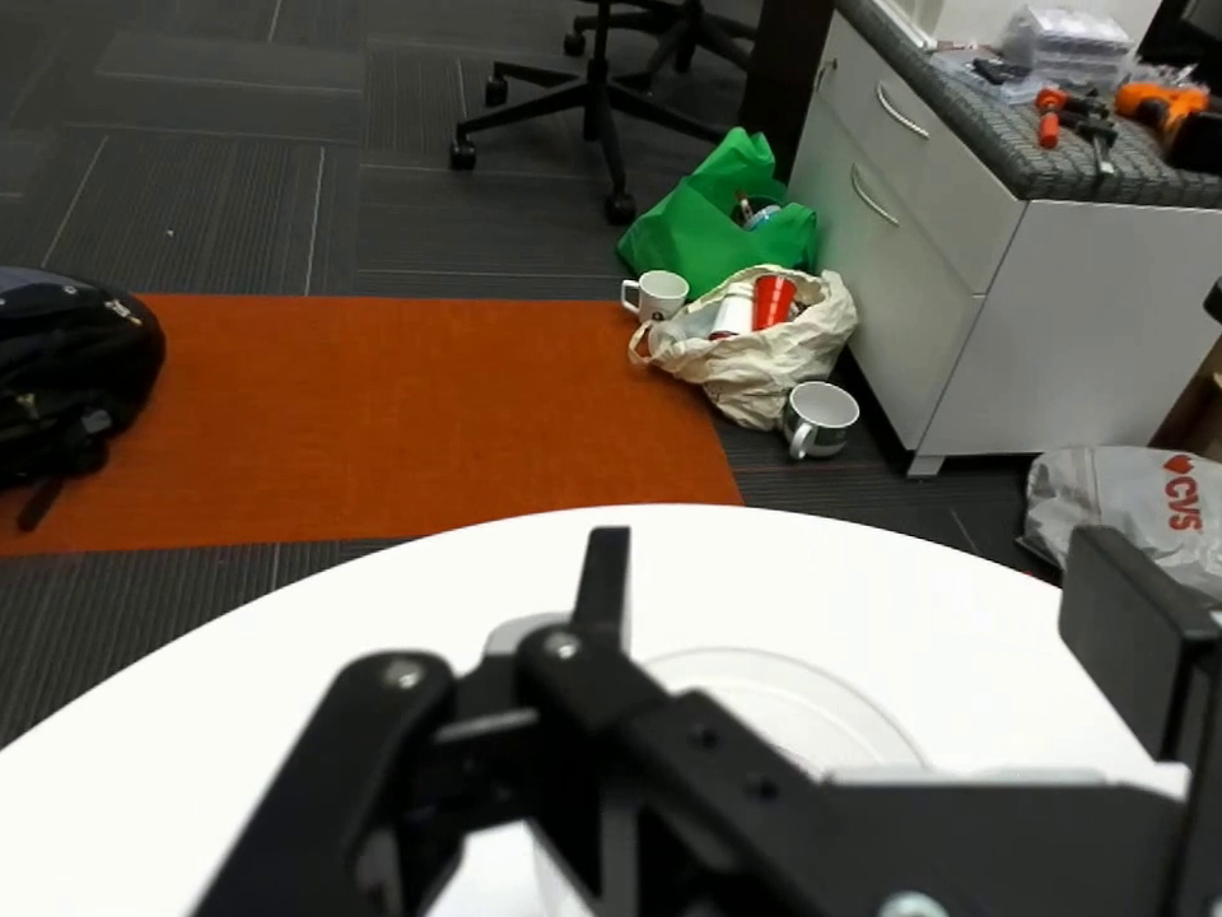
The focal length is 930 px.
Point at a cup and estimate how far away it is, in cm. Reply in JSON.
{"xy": [821, 409], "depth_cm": 155.5}
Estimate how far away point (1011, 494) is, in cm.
156.6
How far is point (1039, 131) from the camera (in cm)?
128.6
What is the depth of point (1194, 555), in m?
1.322
